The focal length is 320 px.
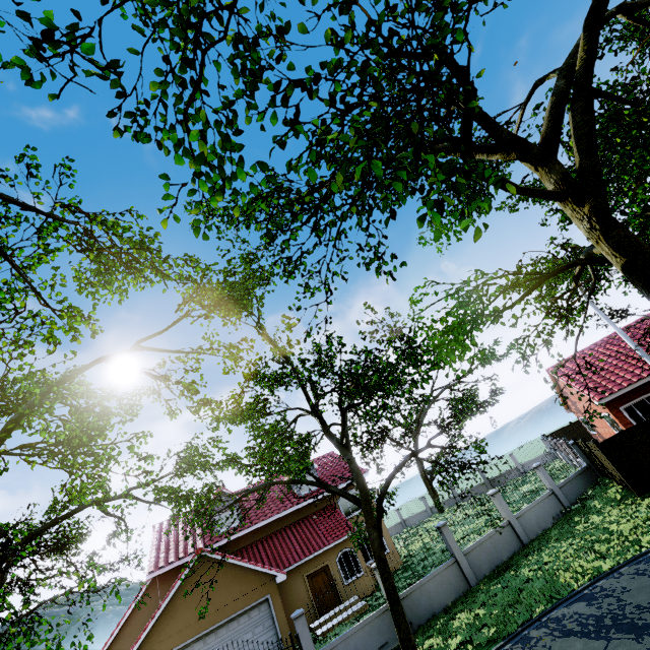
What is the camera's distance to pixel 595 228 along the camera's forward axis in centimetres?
448

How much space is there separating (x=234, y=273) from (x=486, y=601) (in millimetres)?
15585

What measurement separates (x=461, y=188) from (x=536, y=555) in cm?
1728

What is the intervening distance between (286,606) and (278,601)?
4051 mm

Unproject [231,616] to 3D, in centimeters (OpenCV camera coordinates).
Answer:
(-427, 1329, 1479)

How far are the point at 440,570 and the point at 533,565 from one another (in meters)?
3.69

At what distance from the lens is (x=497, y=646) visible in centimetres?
937

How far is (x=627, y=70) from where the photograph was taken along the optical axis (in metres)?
8.09

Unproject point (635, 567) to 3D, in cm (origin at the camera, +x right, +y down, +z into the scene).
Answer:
(939, 733, 984)

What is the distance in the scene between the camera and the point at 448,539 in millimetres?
14898

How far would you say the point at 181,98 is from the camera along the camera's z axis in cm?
371

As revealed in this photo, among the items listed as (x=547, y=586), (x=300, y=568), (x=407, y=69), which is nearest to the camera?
(x=407, y=69)

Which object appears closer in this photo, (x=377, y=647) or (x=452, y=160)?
(x=452, y=160)

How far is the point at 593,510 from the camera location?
15.5m

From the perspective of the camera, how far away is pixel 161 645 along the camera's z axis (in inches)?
543

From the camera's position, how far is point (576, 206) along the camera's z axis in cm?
476

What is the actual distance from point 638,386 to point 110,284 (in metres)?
27.2

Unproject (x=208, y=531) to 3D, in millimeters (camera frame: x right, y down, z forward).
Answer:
(-7833, 13921, 21891)

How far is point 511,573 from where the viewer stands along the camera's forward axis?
1316 cm

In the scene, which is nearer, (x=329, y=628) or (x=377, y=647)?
(x=377, y=647)

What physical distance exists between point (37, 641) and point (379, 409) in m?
11.0

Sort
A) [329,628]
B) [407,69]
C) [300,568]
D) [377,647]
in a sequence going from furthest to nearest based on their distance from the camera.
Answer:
[300,568] → [329,628] → [377,647] → [407,69]

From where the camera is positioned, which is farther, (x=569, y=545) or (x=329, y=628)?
(x=329, y=628)
